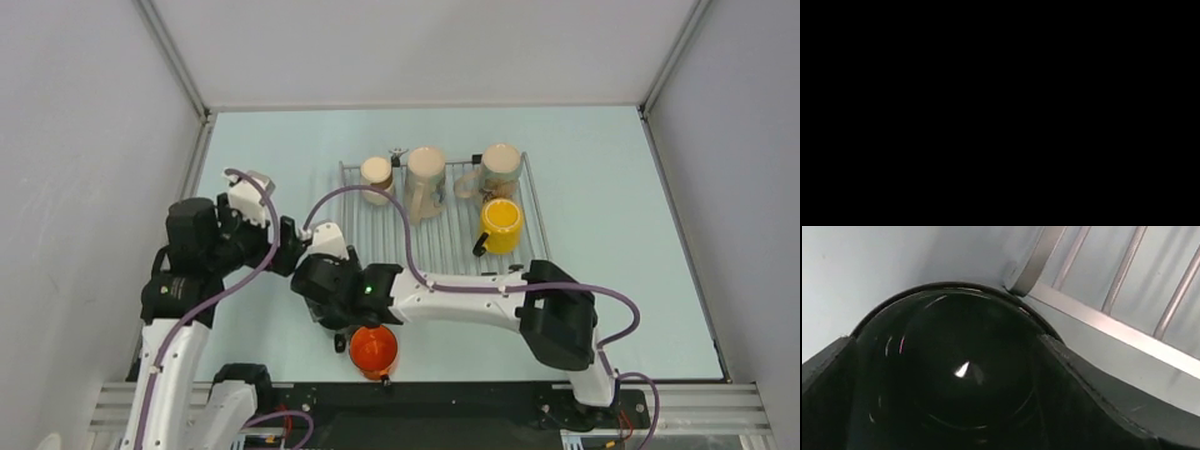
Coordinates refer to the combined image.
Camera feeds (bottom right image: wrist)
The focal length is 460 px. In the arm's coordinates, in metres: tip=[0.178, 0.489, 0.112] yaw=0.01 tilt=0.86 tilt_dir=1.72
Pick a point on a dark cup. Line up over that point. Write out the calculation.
Dark cup: at (950, 425)
Going straight down, the gripper lands at: (970, 317)
Offset right in the image ~ -0.010 m
Offset up in the image ~ -0.052 m
Image right, in the arm's axes = (cos(yaw), sin(yaw)) = (cos(0.01), sin(0.01)) = (1.000, 0.010)
Image up, in the arm's axes = (-sin(yaw), cos(yaw)) = (-0.010, 1.000)
Move = offset right * image right + offset up * image up = -0.010 * (1.000, 0.010) + (-0.052) * (-0.010, 1.000) = (-0.009, -0.052) m
Target = tip + move = (0.178, 0.489) + (-0.009, -0.052) = (0.169, 0.437) m
Distance to move = sqrt((-0.009)**2 + (-0.052)**2) = 0.053 m
Lined up to begin with (within 0.02 m)? 0.053 >= 0.02, so no
